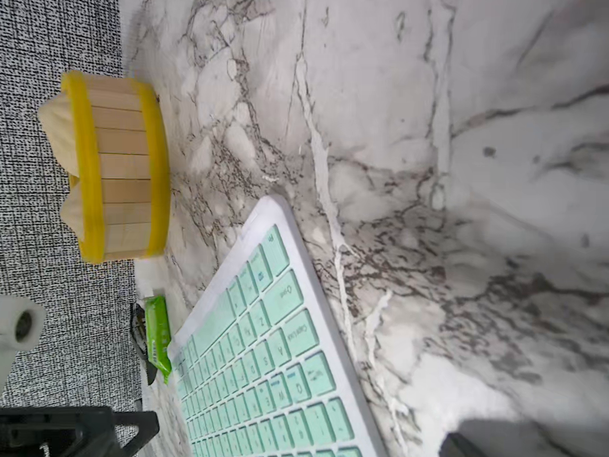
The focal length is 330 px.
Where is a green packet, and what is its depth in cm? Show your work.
Pixel: (157, 317)
Endpoints: (155, 295), (161, 372)
Size in the image = √((161 - 155)² + (372 - 295)²) = 77 px
Actual size ≈ 6.8 cm
Distance = focal length · actual size / size in the image = 330 · 6.8 / 77 = 29.1 cm
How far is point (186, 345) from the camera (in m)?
0.258
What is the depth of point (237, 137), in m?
0.168
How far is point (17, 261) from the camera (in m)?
0.464
